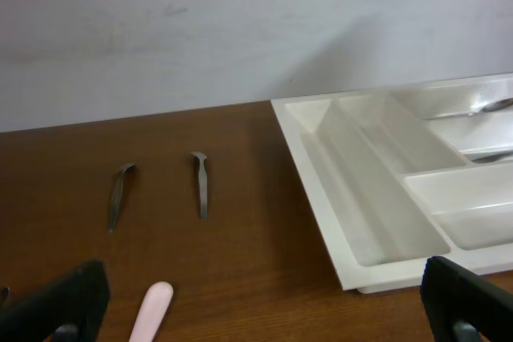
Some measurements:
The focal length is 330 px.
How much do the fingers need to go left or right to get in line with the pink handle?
Left: 9.0 cm

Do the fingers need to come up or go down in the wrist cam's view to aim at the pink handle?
Down

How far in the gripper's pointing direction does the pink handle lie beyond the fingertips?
Approx. 13.0 cm

